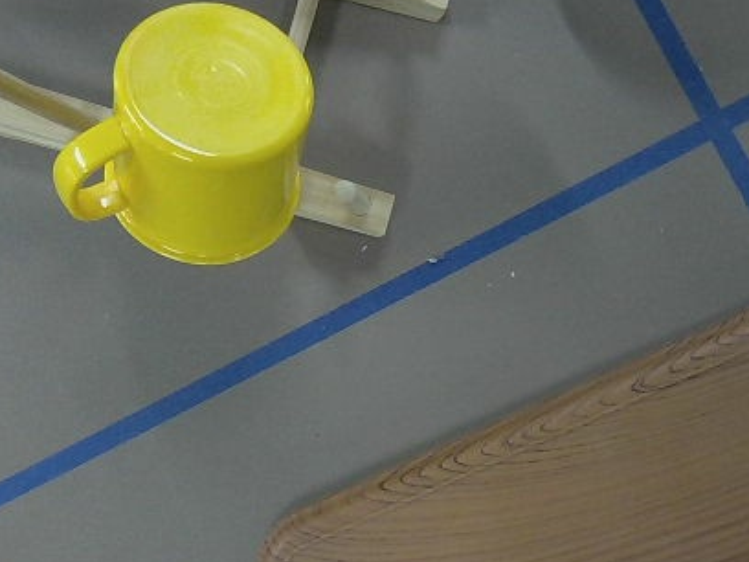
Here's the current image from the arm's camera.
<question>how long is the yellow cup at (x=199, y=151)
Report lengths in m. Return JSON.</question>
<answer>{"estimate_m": 0.095}</answer>
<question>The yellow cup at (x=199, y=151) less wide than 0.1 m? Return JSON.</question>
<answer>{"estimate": true}</answer>
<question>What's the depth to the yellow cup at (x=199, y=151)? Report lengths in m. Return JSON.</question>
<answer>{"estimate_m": 0.273}</answer>
